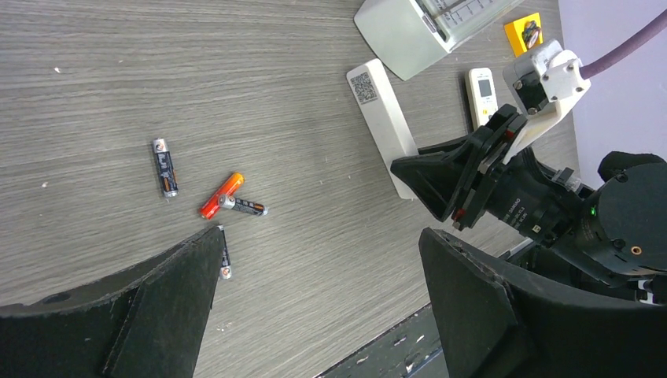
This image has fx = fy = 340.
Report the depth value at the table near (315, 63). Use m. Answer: 0.326
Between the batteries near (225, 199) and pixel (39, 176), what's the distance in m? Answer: 0.111
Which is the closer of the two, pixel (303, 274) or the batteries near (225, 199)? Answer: batteries near (225, 199)
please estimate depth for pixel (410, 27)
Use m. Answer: 0.329
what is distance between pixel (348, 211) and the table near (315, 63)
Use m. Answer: 0.148
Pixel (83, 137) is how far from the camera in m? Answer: 0.220
